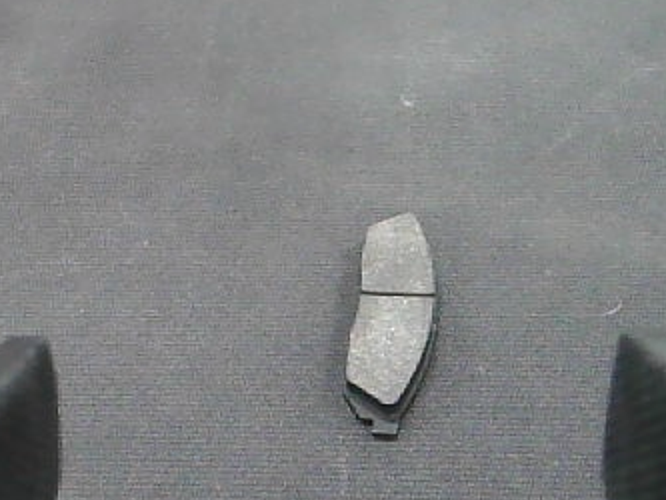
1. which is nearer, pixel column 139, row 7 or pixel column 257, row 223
Closer: pixel column 257, row 223
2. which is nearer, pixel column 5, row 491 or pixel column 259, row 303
Closer: pixel column 5, row 491
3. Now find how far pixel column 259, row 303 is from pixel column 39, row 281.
Close to 0.10 m.
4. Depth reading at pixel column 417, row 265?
About 0.44 m.
